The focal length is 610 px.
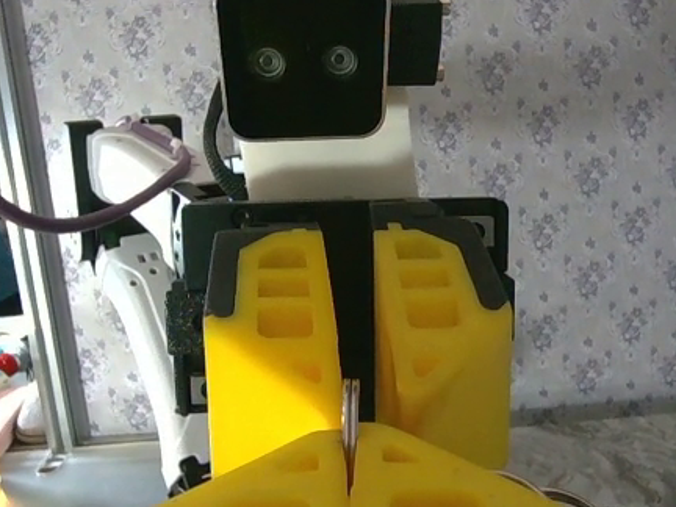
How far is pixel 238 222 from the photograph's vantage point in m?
0.17

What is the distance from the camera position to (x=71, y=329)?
75.5 cm

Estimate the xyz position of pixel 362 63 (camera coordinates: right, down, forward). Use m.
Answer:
(0.006, -0.050, 0.158)

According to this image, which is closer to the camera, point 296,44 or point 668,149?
point 296,44

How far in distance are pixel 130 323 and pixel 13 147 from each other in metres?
0.33

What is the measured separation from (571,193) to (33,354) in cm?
68.0

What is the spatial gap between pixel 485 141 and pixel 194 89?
0.35 metres

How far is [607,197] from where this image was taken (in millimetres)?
741

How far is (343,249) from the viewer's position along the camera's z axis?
16.9 cm

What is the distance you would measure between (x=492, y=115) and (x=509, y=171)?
2.79 inches

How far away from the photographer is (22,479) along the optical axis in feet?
2.32

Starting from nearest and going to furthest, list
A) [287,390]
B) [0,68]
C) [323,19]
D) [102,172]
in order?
[287,390] → [323,19] → [102,172] → [0,68]

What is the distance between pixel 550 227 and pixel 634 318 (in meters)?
0.17

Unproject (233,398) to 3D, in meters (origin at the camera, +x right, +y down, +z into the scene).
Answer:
(-0.019, 0.026, 0.111)

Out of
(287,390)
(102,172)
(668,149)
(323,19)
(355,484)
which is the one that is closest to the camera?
(355,484)

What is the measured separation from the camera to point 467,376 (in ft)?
0.35

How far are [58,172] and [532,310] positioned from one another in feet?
1.97

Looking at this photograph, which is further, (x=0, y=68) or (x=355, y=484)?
(x=0, y=68)

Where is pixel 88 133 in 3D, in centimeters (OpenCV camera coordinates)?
(-19.8, -9.5, 48.1)

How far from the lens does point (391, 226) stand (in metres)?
0.16

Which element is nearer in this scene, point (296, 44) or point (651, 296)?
point (296, 44)

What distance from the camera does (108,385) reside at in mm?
775

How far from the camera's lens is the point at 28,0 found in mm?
669
